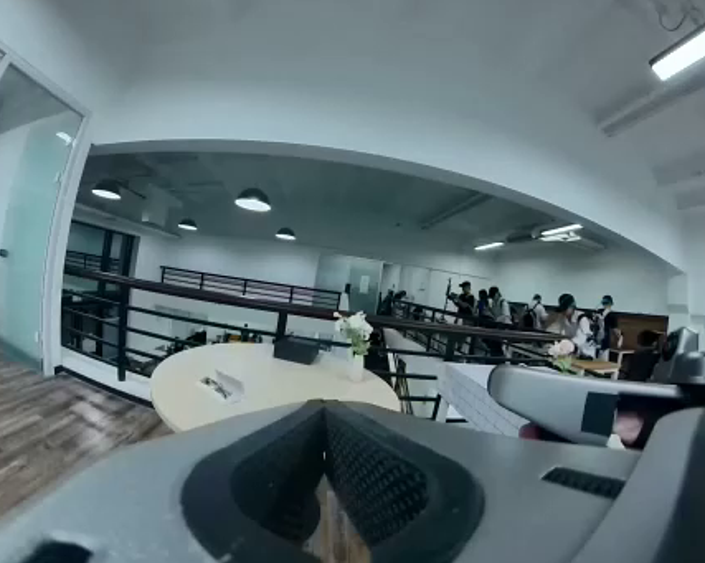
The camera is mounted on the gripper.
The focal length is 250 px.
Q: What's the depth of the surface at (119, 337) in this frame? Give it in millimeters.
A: 1443
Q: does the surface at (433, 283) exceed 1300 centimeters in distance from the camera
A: No
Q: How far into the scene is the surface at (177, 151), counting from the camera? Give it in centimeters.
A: 159.8
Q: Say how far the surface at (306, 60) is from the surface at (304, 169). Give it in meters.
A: 2.996
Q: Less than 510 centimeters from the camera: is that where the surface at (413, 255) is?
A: No
